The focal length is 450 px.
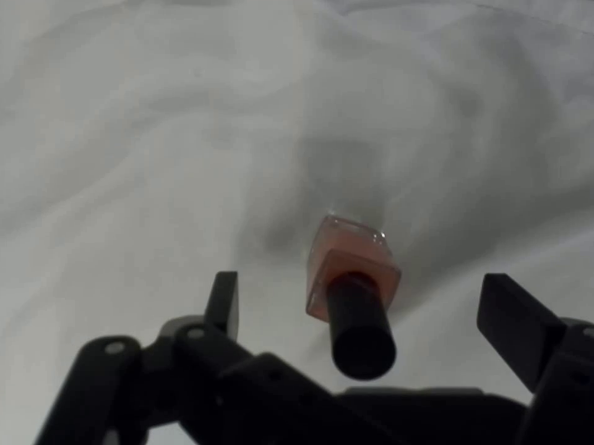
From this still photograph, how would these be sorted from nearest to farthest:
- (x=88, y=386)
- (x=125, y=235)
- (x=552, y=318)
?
1. (x=88, y=386)
2. (x=552, y=318)
3. (x=125, y=235)

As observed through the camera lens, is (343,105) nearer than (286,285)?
Yes

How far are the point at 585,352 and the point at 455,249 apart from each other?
0.088 m

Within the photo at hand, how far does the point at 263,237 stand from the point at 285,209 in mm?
16

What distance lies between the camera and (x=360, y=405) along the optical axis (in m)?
0.089

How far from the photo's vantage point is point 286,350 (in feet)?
0.701

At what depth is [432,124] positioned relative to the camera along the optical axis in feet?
0.601

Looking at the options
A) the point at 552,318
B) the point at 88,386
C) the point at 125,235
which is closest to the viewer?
the point at 88,386

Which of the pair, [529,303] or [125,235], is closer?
[529,303]

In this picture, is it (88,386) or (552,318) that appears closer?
(88,386)

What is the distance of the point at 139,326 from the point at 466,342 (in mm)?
152

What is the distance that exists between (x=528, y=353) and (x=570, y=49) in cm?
11.5

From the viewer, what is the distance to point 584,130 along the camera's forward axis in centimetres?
18.1

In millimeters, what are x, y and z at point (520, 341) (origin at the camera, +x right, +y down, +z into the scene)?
(66, 35, 138)

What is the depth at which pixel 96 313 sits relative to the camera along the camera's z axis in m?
0.212

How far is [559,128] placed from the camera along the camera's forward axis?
182mm

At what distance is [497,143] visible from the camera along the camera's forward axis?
0.604ft

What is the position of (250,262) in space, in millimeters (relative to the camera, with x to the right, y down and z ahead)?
(-21, 18, 202)

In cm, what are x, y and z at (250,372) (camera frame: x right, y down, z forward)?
(-1.0, 3.1, 9.1)

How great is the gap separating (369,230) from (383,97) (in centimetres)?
5.4

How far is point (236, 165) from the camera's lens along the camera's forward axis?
191 millimetres

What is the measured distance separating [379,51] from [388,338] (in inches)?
4.38

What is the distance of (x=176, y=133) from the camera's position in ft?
0.616
